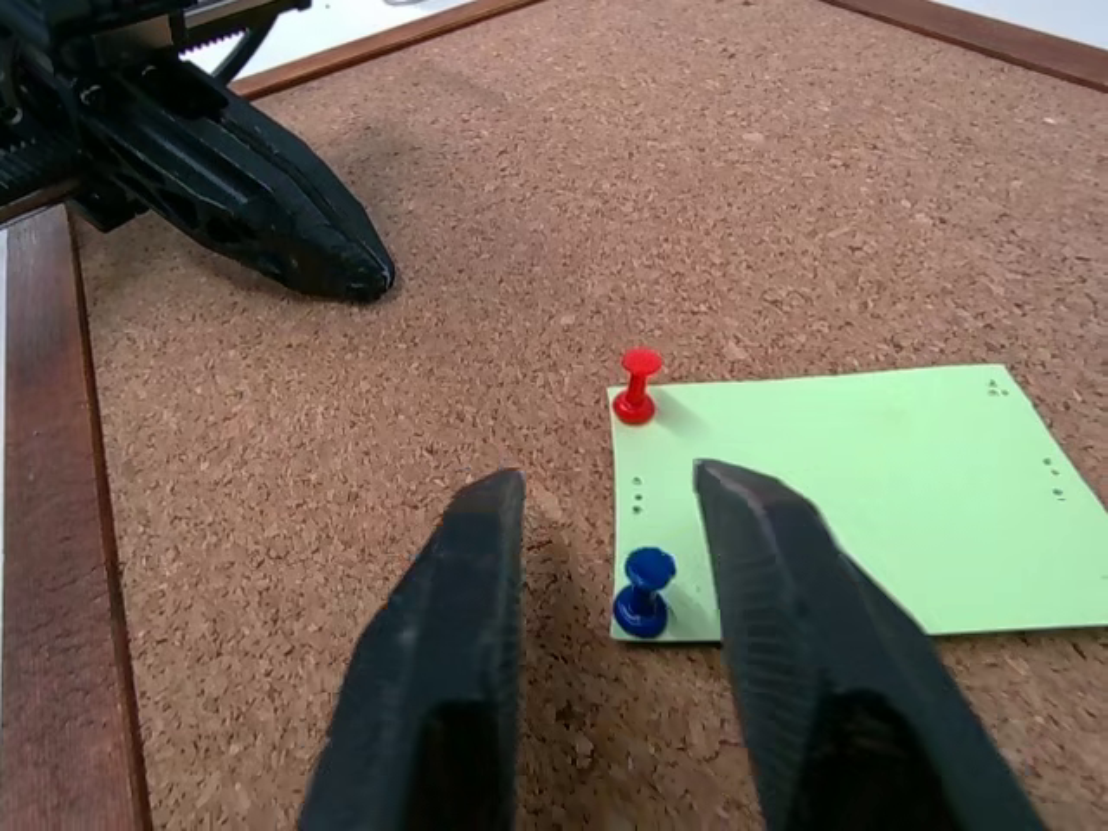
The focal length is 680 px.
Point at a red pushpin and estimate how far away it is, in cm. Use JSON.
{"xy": [636, 385], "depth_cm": 12.1}
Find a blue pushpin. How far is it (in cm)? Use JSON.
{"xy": [644, 591], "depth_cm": 8.7}
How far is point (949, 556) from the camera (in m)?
0.101
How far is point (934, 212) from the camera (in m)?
0.155
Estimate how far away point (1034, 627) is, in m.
0.092
